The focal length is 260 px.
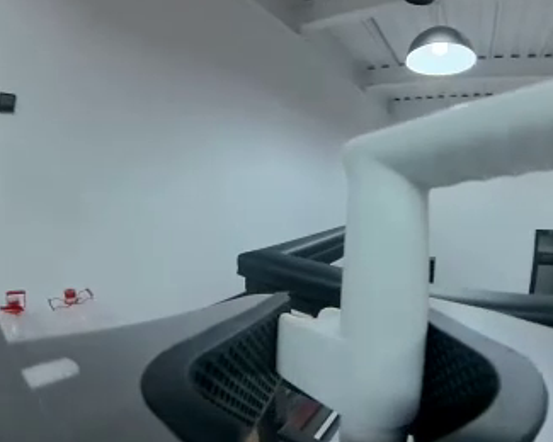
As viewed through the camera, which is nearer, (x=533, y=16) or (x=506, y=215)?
(x=533, y=16)

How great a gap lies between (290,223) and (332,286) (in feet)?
8.032

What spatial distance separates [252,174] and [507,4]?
3164 mm

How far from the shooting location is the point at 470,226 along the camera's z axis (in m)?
4.369

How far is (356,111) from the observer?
3.593 metres

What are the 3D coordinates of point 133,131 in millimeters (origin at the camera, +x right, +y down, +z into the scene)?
(-894, -503, 1494)

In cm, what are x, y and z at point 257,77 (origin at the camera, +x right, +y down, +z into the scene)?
(-21.4, -124.7, 208.7)

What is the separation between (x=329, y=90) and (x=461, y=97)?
11.326 feet

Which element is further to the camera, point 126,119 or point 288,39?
point 288,39

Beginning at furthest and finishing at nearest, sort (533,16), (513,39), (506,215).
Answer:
(506,215) > (513,39) > (533,16)

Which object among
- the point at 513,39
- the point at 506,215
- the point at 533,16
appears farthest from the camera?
the point at 506,215

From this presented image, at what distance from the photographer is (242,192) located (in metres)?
2.248

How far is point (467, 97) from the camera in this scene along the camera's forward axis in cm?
394.8

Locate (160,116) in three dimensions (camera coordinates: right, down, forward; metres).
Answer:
(-0.777, -0.642, 1.592)

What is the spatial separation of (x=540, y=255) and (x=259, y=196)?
18.867ft

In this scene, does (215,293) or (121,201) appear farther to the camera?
(215,293)

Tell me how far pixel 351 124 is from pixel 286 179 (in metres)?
1.676

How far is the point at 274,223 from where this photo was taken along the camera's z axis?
263.6cm

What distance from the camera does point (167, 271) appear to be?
1.855 meters

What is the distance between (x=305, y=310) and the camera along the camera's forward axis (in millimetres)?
416

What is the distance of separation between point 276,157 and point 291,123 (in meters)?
0.420

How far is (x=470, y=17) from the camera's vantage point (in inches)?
68.35

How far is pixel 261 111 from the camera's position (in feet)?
7.258
